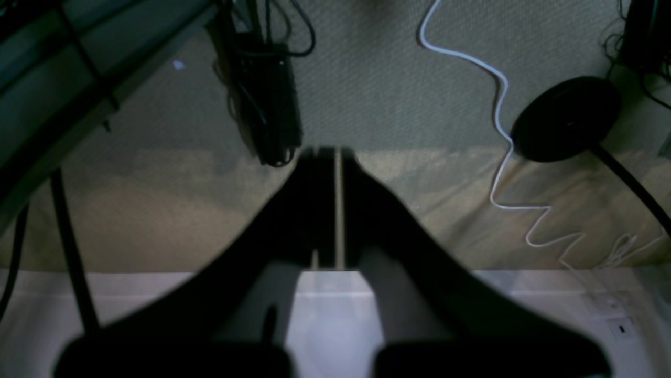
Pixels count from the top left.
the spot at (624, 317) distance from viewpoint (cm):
107
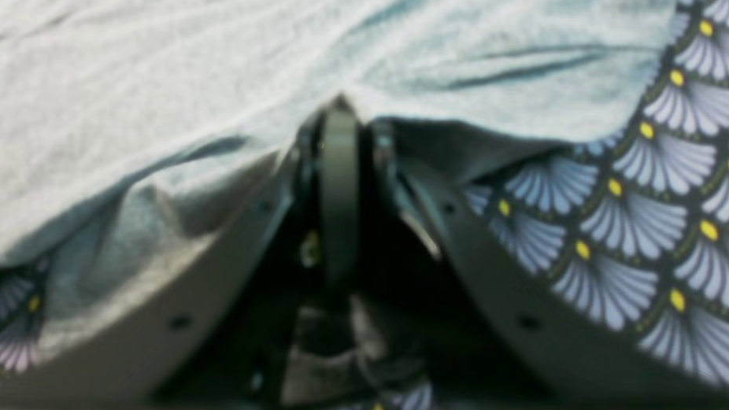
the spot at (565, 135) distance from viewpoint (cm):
16
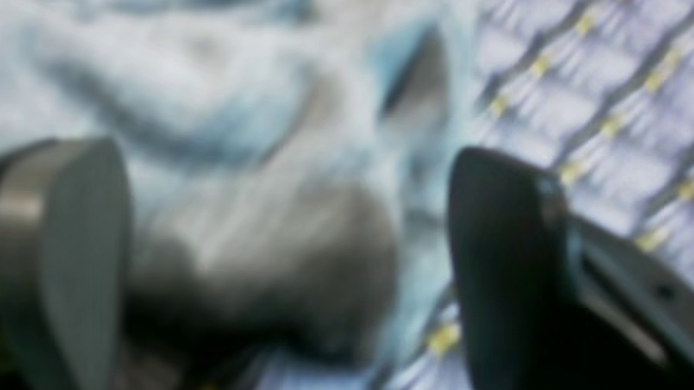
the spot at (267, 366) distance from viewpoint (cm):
14
